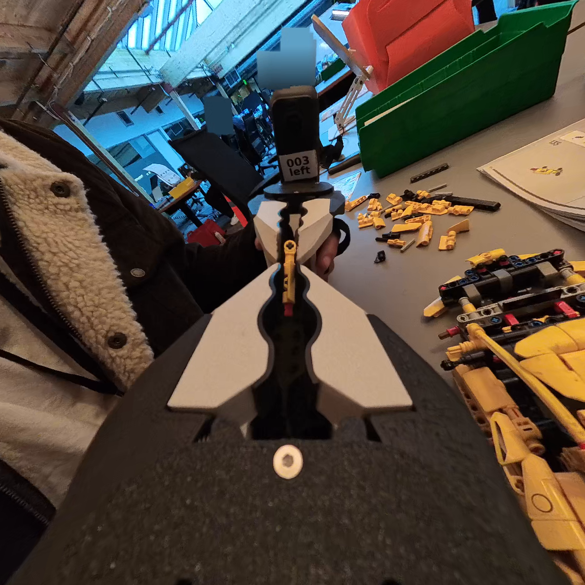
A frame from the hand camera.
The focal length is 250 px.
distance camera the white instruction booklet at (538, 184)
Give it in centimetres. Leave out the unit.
26.8
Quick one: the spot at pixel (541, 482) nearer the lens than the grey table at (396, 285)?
Yes
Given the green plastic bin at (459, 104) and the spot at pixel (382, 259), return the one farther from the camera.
green plastic bin at (459, 104)
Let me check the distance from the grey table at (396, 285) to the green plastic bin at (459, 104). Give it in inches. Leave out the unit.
13.3
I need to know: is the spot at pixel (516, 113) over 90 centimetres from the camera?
No
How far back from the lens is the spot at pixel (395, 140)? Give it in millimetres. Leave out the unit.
433
